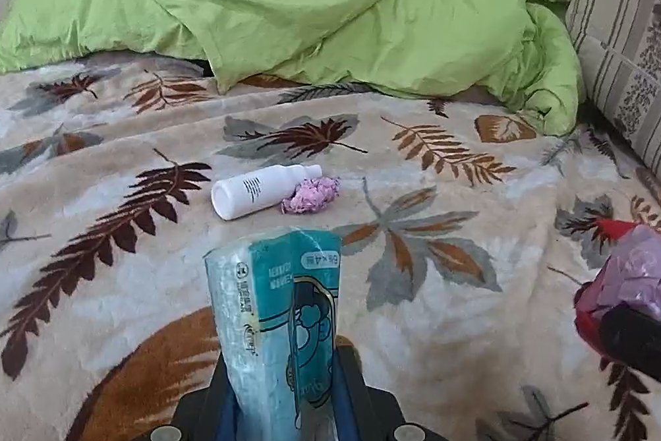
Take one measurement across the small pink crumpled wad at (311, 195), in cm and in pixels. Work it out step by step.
True span ~ 4.7 cm
Edge pixels: (281, 202), (339, 190)
Span in the image = sqrt((339 - 281)**2 + (202 - 190)**2) = 59 px
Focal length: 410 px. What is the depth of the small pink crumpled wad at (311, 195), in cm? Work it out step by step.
Distance = focal length * true span / span in the image = 410 * 4.7 / 59 = 32.7 cm
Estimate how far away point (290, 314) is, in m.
0.098
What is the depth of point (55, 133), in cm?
38.4
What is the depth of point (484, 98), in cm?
64.3
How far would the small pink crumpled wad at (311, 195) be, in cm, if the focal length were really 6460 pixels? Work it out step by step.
Distance = focal length * true span / span in the image = 6460 * 4.7 / 59 = 514.6 cm
